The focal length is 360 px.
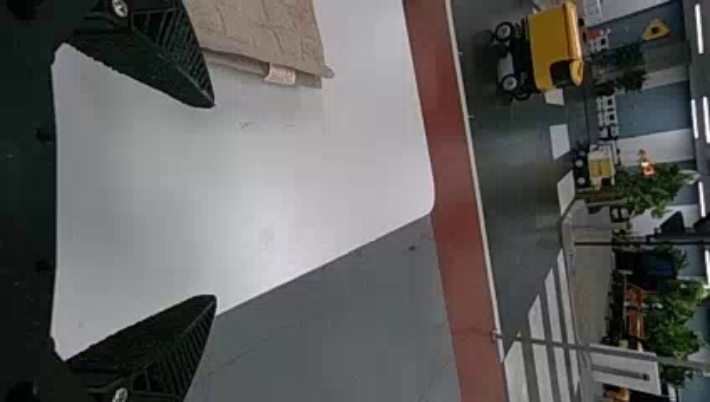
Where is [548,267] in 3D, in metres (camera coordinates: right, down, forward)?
(2.600, 0.937, 5.003)

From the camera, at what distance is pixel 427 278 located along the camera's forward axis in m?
2.201

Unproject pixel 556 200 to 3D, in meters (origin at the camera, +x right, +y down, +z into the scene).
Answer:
(3.224, 0.011, 5.941)

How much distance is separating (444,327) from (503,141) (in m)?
2.229

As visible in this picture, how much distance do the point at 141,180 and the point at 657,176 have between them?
31.668 feet

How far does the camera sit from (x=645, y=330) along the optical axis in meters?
9.058

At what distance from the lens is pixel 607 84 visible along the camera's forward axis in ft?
39.660

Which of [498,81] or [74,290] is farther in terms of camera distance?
[498,81]

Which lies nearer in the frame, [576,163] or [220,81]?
[220,81]

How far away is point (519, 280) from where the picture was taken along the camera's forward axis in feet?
12.467

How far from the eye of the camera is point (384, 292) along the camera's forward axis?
1821 mm

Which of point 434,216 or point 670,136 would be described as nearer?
point 434,216

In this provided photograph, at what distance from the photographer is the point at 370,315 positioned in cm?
172.0

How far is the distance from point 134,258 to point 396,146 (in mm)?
340

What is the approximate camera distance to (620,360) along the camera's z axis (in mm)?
6030

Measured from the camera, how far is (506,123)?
3947 mm

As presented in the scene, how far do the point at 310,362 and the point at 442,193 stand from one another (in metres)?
1.474

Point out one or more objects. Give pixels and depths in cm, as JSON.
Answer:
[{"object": "yellow cart", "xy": [551, 49], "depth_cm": 347.4}]
